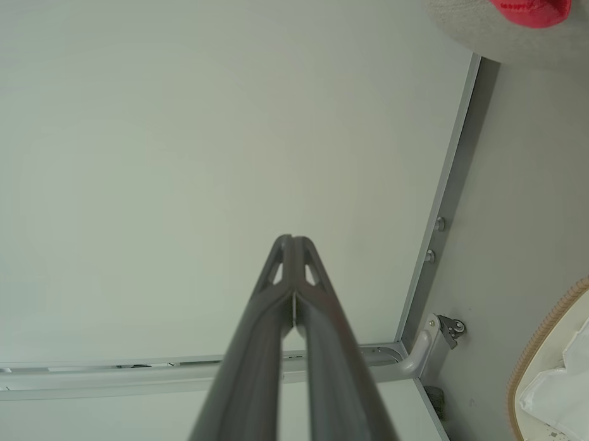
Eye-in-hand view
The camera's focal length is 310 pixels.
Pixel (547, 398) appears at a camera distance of 0.404 meters.
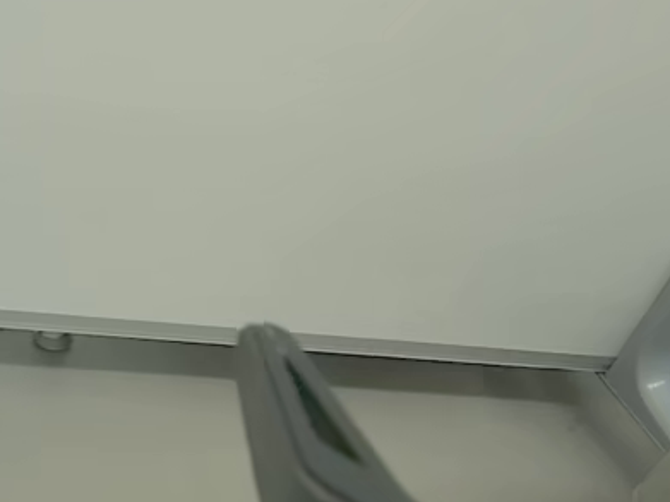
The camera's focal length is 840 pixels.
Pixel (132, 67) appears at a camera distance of 0.605 meters.
